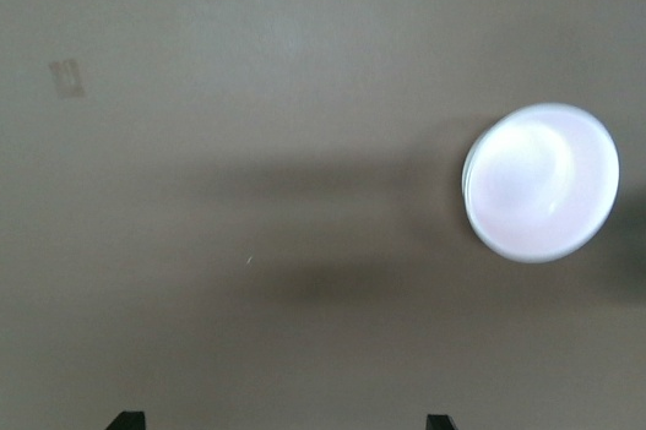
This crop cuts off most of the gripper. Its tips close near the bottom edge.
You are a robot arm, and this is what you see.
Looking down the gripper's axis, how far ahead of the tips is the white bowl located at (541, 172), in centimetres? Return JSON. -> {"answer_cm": 25.7}
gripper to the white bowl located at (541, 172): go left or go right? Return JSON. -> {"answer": "right"}
